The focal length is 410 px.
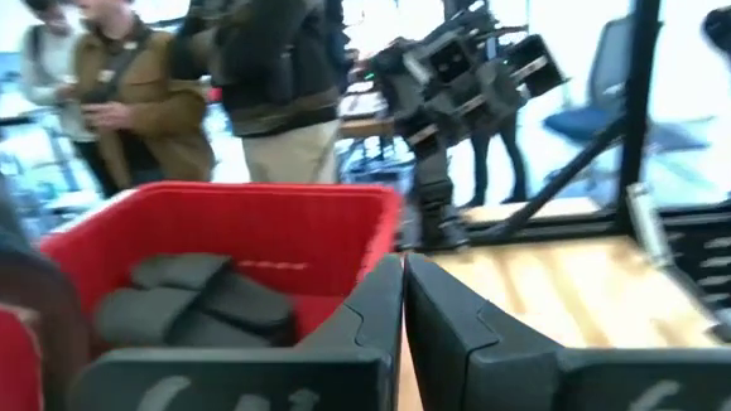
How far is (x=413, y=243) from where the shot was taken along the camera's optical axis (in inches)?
32.95

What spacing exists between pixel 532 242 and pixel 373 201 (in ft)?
1.272

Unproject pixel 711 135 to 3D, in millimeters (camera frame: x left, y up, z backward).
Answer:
(-3066, 622, -3564)

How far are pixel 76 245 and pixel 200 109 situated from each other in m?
1.284

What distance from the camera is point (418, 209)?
2.643 feet

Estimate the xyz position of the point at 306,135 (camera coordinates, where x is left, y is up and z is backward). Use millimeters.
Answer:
(175, 207, -1208)

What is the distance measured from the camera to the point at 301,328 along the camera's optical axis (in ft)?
2.111

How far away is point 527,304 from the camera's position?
64.7cm

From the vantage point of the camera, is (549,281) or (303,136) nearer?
(549,281)

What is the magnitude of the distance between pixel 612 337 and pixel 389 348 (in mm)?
625

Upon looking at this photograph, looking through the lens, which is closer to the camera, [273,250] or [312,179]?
[273,250]

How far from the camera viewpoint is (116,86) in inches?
65.86

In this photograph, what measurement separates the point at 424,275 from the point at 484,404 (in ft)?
0.121

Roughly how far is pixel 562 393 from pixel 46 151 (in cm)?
446.8

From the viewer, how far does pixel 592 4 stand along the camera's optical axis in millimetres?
3277

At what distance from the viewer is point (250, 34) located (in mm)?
1033

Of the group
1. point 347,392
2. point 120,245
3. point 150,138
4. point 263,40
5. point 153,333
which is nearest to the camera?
point 347,392

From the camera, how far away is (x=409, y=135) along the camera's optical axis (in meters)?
0.525

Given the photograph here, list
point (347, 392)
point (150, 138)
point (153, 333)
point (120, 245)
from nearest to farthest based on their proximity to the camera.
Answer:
1. point (347, 392)
2. point (153, 333)
3. point (120, 245)
4. point (150, 138)

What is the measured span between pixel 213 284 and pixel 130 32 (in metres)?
1.566

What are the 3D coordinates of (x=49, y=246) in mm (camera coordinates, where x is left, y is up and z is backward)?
(392, -51, -504)

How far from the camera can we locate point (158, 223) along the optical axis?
692 mm
